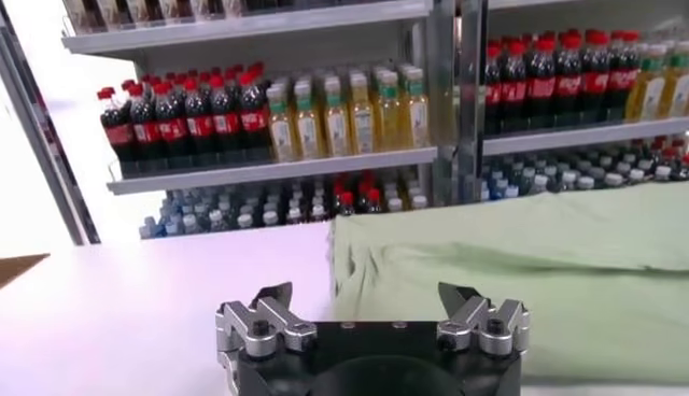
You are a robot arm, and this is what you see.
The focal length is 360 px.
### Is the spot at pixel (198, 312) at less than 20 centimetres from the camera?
No.

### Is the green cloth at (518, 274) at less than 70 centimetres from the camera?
Yes.

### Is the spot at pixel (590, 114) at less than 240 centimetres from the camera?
Yes.

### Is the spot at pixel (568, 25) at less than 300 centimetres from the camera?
Yes.

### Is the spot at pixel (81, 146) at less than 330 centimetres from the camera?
Yes.

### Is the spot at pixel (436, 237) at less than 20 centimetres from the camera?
No.

